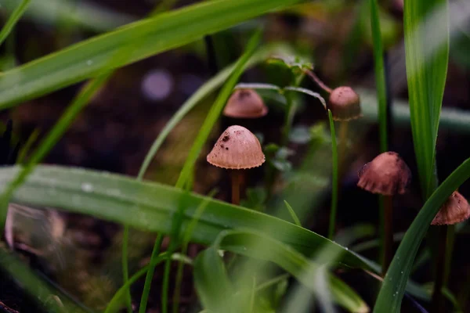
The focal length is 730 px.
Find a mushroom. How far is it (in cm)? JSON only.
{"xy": [385, 185], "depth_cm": 21.2}
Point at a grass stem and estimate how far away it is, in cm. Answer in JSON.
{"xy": [333, 180], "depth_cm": 22.7}
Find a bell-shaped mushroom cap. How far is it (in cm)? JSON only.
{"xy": [236, 149], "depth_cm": 22.3}
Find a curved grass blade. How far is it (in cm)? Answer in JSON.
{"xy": [215, 111], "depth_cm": 20.0}
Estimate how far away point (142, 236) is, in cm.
28.1
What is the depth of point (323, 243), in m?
0.204
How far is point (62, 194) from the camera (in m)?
0.194
